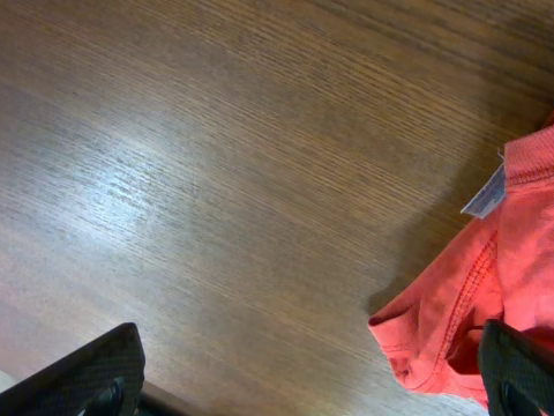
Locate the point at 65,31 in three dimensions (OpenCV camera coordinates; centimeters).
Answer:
(-11.6, -9.7, 21.8)

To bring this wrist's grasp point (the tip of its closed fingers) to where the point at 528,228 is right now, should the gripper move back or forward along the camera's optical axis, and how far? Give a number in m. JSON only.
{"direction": "forward", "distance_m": 0.050}

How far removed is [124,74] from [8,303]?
9.17 inches

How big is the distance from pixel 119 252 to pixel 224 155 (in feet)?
0.367

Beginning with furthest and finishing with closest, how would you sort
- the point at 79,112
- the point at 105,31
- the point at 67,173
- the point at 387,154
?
the point at 67,173
the point at 79,112
the point at 105,31
the point at 387,154

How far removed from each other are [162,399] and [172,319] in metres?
0.089

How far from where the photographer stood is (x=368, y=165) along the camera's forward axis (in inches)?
7.52

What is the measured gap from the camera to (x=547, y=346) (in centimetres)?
16.0

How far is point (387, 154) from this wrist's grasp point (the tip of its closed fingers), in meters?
0.120

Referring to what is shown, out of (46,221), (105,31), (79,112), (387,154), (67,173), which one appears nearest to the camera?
(387,154)

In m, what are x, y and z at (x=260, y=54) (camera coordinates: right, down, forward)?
(-0.008, -0.076, 0.188)

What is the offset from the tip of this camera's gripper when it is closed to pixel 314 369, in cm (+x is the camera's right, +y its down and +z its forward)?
(1.7, 7.7, 16.0)

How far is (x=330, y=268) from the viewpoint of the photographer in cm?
22.1

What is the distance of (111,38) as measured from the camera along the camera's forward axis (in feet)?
0.691

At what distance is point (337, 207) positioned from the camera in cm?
20.5

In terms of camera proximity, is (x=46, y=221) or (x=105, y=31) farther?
(x=46, y=221)

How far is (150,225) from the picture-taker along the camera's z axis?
25.1 cm

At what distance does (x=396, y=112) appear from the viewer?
177 millimetres

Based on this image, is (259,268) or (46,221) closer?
(259,268)

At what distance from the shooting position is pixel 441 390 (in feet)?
0.642

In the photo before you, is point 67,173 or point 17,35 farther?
point 67,173

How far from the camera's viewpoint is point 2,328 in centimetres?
34.5

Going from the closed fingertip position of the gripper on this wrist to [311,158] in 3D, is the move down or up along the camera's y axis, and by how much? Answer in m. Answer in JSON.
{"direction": "up", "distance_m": 0.060}

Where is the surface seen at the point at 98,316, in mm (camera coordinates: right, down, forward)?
(-136, 83, 301)

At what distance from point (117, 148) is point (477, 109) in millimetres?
202

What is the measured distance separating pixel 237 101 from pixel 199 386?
222mm

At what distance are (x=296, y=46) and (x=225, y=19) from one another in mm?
38
